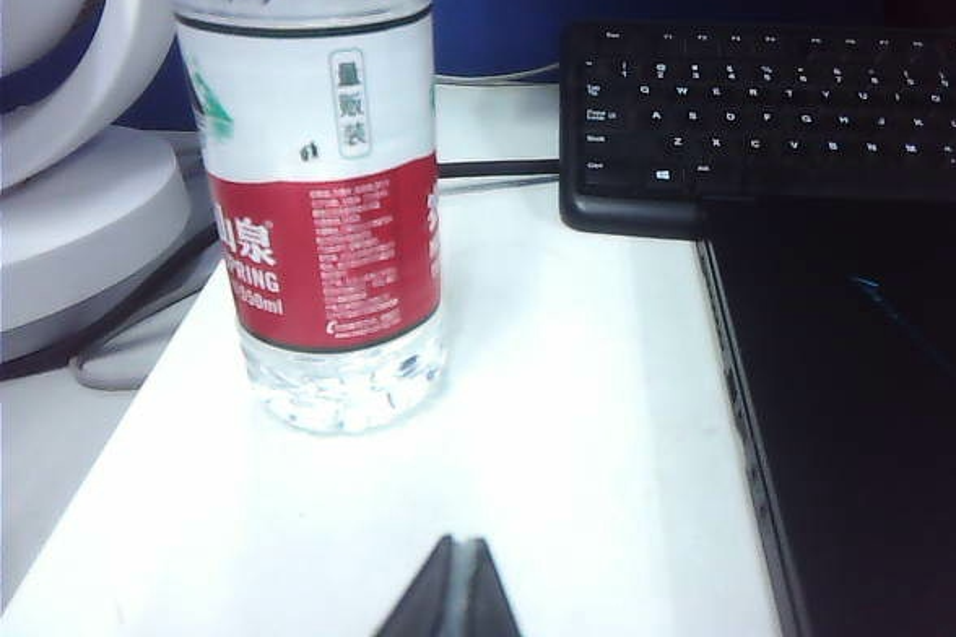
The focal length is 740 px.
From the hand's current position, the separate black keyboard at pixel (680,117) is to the right.
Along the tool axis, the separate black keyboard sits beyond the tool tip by 29 cm.
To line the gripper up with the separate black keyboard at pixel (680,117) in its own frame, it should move 8 cm to the right and 4 cm down.
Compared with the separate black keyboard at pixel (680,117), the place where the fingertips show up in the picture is lower.
